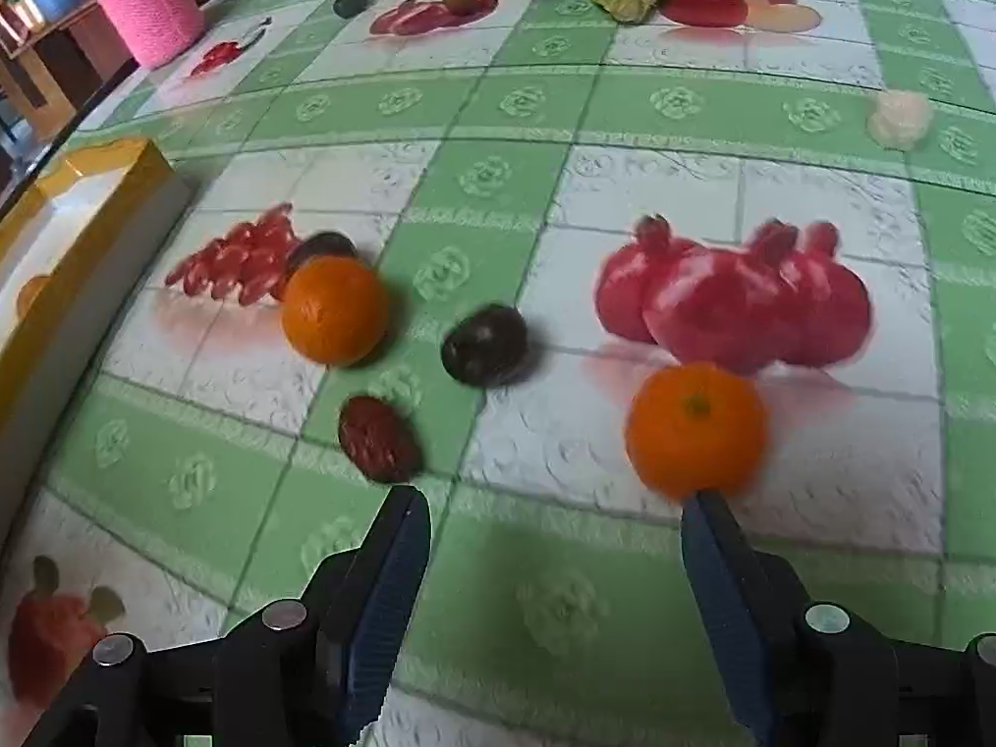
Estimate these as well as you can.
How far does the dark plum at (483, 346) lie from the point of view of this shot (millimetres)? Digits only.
164

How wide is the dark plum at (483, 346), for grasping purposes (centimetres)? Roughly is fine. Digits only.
3

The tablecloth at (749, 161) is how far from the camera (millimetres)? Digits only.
211

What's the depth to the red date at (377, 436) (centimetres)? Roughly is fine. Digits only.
16

